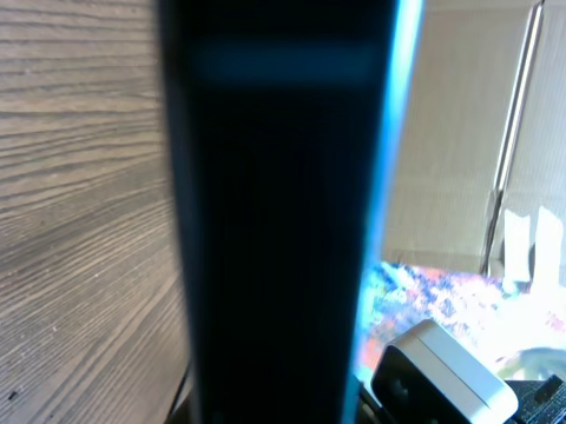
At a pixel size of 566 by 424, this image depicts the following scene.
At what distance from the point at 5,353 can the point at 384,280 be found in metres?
0.945

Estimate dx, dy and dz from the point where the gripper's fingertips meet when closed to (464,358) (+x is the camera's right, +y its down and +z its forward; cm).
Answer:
(7.1, 2.0, 4.7)

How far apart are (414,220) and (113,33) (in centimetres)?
84.5

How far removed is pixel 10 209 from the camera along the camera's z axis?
0.188 metres

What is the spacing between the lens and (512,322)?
0.988m

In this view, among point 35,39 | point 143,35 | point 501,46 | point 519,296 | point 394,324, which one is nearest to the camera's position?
point 35,39

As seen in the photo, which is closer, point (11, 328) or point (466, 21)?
point (11, 328)

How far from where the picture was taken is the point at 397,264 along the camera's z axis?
1.006 meters

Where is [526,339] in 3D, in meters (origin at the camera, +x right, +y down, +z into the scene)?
(0.622, 0.327, 0.995)

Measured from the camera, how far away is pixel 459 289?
0.993 meters

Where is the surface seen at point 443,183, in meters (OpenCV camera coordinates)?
(0.377, -0.068, 0.911)

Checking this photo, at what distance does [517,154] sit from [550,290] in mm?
348

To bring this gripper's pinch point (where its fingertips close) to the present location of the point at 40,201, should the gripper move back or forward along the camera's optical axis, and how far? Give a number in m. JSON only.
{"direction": "forward", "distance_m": 0.110}

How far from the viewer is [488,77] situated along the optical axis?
82.2cm

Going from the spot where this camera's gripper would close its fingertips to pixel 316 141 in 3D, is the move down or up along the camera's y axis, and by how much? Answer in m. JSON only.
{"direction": "up", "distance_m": 0.044}

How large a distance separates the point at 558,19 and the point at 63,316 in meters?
0.974

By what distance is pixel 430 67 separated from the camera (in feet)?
2.763

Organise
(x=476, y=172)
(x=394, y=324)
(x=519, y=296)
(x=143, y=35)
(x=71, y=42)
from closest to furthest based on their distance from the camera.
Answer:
(x=71, y=42)
(x=143, y=35)
(x=476, y=172)
(x=519, y=296)
(x=394, y=324)

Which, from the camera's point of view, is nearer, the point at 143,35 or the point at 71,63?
the point at 71,63

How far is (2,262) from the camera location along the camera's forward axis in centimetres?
18.7

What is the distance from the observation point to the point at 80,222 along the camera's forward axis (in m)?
0.236

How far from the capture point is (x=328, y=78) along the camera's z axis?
5.2 centimetres

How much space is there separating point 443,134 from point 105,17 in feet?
2.621

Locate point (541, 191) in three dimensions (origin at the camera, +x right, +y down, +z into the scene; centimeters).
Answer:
(57.7, -4.6, 87.0)

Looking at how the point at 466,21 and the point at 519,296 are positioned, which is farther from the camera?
the point at 519,296

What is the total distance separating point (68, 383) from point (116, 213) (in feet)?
0.376

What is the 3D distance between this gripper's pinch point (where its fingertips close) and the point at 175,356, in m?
0.316
